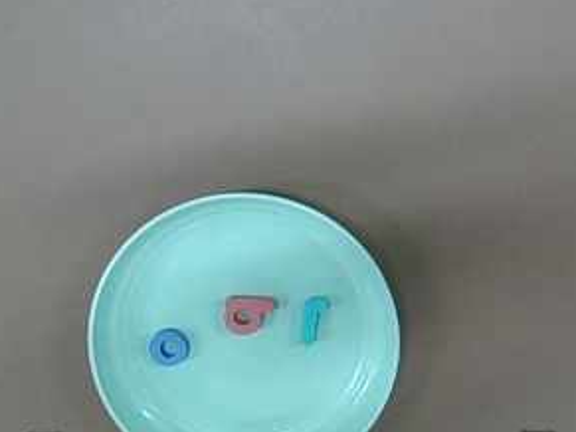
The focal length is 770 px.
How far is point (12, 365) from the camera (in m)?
0.52
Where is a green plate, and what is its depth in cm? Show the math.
Location: (260, 409)
Edge pixels: (90, 339), (398, 339)
Size in the image = 398 - 90 = 308 px
Actual size ≈ 19.9 cm
Depth = focal length · actual size / size in the image = 770 · 19.9 / 308 = 49.7 cm
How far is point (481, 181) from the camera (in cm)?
50.4
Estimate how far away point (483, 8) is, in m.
0.49
